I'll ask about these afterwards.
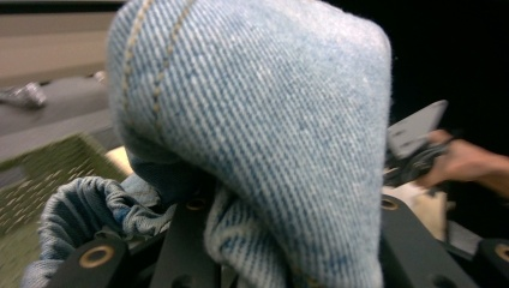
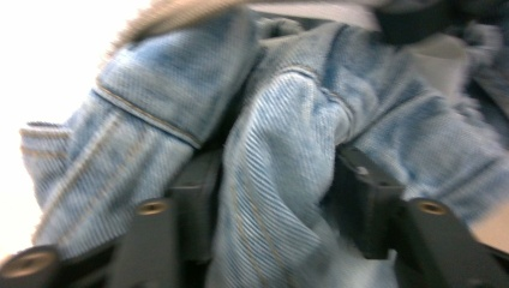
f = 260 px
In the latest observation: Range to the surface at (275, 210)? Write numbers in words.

Eight centimetres

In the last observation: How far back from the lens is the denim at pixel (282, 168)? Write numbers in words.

Eight centimetres

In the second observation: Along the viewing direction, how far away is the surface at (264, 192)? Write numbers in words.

Eight centimetres

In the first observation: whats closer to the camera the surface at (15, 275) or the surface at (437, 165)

The surface at (15, 275)

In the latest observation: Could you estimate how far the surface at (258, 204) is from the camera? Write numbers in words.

Eight centimetres

